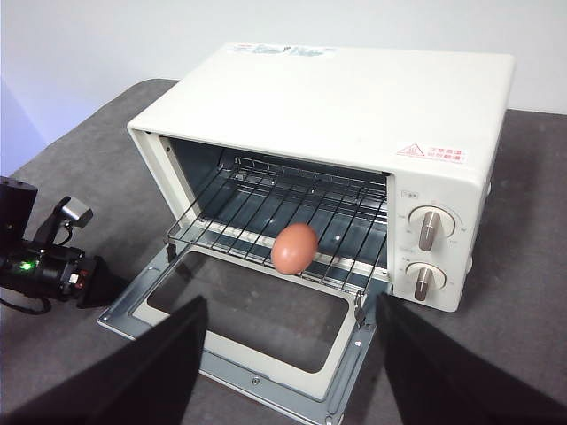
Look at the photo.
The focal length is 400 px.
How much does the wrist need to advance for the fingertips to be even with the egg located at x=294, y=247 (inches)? approximately 10.4 inches
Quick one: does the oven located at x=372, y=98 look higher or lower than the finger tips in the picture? higher
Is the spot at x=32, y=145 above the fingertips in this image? yes
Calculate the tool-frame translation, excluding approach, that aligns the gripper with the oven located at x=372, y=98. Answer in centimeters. right 7.9 centimeters / up 3.4 centimeters
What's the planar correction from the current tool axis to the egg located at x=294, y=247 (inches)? right 0.1 inches / down 4.3 inches
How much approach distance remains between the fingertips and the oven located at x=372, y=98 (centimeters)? approximately 29.7 centimeters
